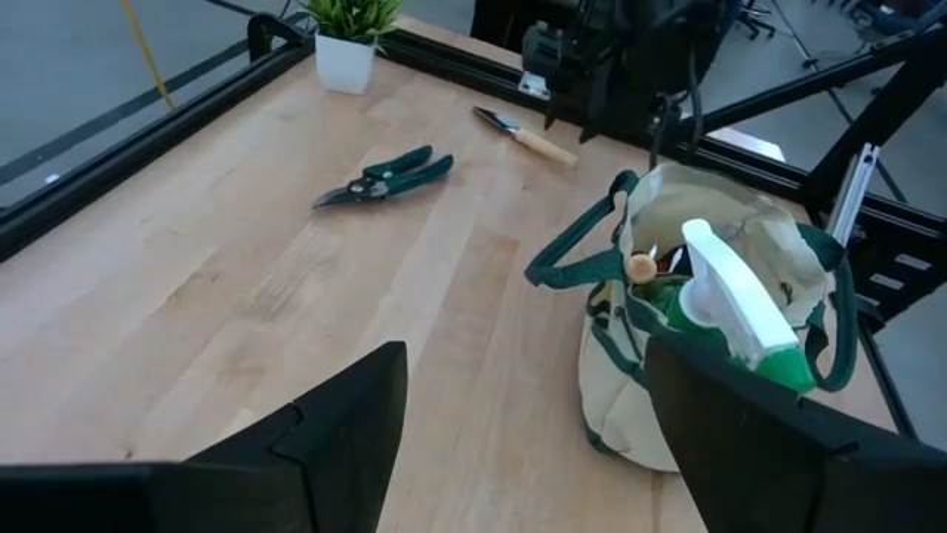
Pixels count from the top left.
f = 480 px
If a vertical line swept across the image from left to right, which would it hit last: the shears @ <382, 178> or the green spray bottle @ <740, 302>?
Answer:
the green spray bottle
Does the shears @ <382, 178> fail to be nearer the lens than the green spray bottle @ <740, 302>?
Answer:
yes
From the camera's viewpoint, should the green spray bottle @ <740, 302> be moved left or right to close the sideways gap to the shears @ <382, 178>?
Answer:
left
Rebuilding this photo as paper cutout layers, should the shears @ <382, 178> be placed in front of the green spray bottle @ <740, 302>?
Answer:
no
